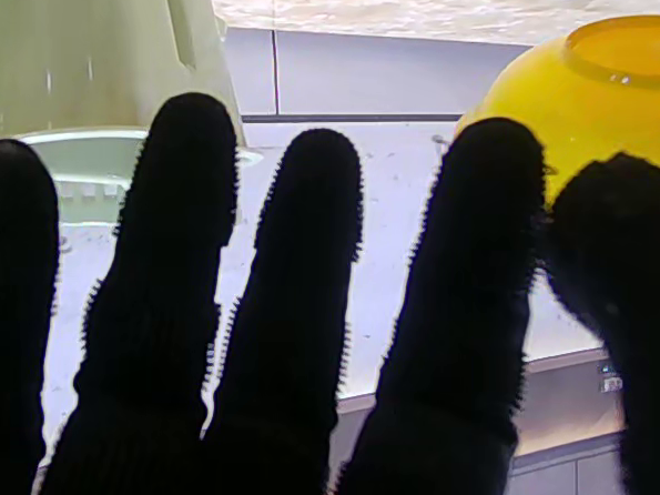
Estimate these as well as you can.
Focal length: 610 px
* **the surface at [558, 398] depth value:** 37 in
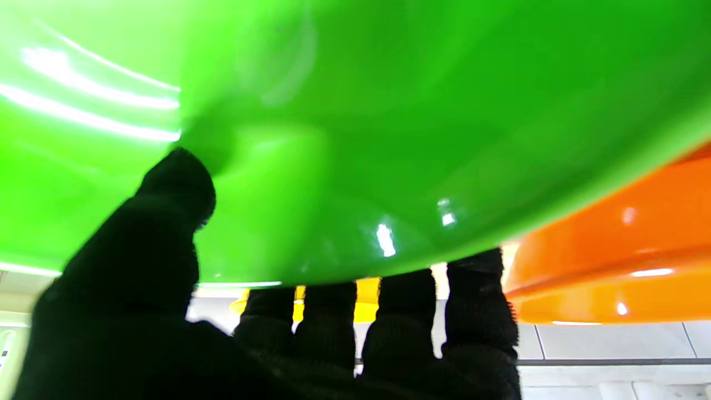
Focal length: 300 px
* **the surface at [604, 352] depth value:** 18 in
